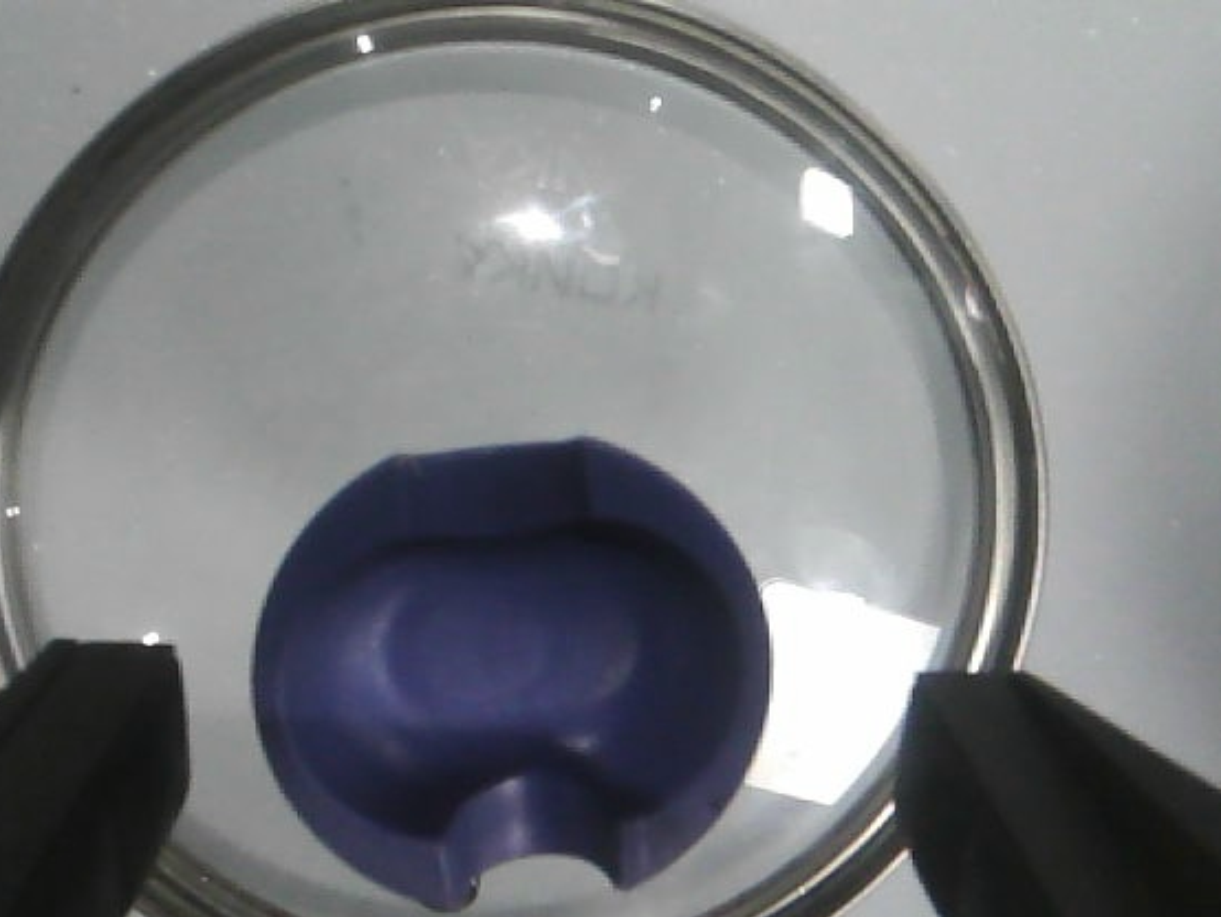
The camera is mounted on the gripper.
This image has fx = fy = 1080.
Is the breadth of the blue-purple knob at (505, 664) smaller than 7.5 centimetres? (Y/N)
Y.

